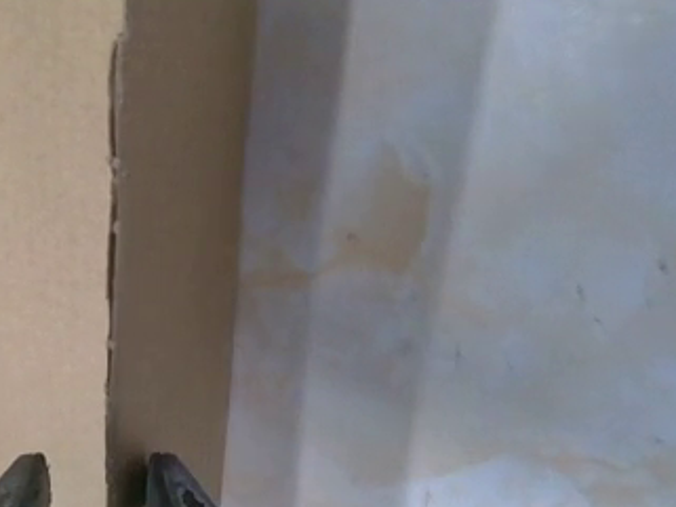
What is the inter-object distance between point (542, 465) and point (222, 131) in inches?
2.95

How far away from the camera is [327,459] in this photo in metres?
0.17

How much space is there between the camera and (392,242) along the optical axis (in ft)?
0.51

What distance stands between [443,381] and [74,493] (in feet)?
0.31

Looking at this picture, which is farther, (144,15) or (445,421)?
(445,421)

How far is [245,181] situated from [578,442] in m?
0.07

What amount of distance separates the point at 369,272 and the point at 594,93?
0.04m

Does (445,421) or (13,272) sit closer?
(445,421)

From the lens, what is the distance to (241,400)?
0.588ft

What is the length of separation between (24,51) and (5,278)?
51 millimetres

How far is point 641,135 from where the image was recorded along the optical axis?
0.14 m

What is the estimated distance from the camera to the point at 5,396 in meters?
0.20

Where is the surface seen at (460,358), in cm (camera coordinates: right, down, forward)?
(1.9, 1.7, 15.6)

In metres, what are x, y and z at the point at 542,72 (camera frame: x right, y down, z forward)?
(0.027, -0.024, 0.138)

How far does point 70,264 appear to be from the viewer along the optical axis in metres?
0.18

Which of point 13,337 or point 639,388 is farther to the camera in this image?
point 13,337

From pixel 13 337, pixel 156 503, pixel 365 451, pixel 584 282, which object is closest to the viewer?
pixel 156 503

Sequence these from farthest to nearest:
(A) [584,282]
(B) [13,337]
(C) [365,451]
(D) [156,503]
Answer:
(B) [13,337], (C) [365,451], (A) [584,282], (D) [156,503]

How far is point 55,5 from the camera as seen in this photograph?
0.536 ft

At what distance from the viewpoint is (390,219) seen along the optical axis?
0.15 m

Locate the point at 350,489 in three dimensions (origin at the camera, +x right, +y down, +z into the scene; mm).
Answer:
(2, 44, 173)

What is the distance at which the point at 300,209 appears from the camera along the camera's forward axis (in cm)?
16.1

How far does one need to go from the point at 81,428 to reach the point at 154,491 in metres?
0.07
